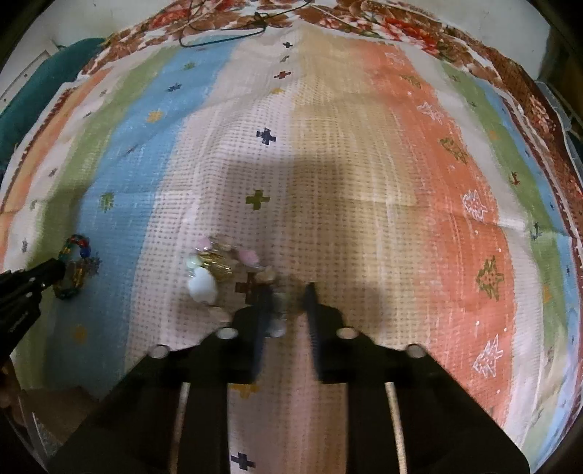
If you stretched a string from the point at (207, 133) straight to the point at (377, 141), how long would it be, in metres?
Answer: About 0.146 m
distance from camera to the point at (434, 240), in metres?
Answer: About 0.138 m
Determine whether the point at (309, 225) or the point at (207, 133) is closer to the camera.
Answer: The point at (309, 225)
